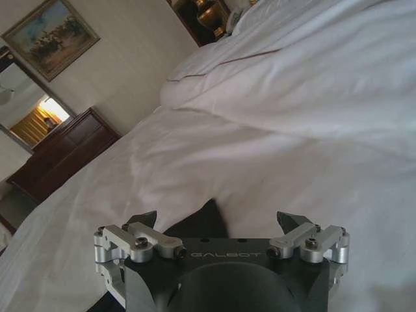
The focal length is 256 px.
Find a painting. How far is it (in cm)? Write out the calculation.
Location: (53, 36)
Endpoints: (24, 60), (78, 14)
Apparent size = √((78 − 24)² + (60 − 14)²) = 71 px
Actual size ≈ 81.1 cm
Distance from the camera = focal length × actual size ÷ apparent size = 256 × 81.1 ÷ 71 = 292.4 cm
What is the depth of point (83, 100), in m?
3.16
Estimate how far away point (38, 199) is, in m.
2.82
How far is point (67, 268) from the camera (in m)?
0.54
